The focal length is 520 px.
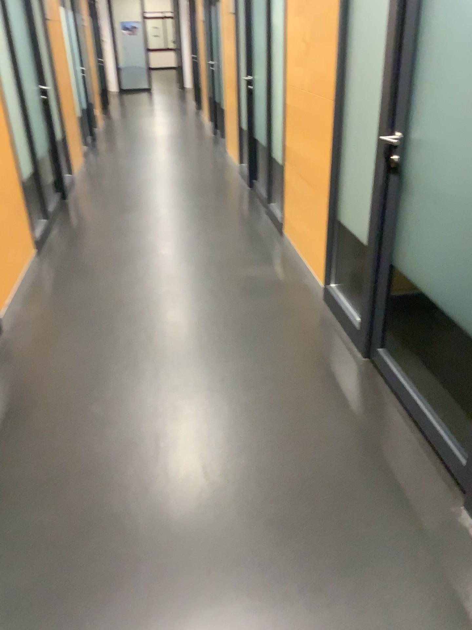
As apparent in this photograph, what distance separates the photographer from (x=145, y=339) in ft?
8.95

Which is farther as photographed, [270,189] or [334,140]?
[270,189]

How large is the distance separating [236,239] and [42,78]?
2.40m

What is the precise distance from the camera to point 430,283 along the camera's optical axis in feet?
5.96

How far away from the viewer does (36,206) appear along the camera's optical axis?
15.0ft

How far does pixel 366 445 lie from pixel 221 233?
96.6 inches

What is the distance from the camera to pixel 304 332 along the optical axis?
2.75 m

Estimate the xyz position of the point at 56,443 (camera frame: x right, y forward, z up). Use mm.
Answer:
(-695, 2035, -525)

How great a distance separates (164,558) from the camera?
157 centimetres

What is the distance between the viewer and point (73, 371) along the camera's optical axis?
2.48 m

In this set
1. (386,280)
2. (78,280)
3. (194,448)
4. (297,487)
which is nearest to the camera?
(297,487)

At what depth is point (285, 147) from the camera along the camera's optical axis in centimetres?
314

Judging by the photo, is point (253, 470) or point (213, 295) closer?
point (253, 470)

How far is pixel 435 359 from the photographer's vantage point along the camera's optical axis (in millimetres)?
2432

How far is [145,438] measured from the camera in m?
2.05

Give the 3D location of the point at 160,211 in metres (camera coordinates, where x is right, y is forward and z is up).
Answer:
(-0.66, 4.59, 0.85)

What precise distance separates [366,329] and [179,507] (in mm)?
1142

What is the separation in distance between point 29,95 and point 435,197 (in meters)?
4.04

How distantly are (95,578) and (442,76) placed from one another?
6.00ft

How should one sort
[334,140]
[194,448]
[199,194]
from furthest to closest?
[199,194] → [334,140] → [194,448]

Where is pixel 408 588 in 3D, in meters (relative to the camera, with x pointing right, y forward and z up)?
(0.48, 1.46, -0.78)

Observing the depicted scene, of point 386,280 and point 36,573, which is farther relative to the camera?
point 386,280

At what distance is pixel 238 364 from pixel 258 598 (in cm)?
119
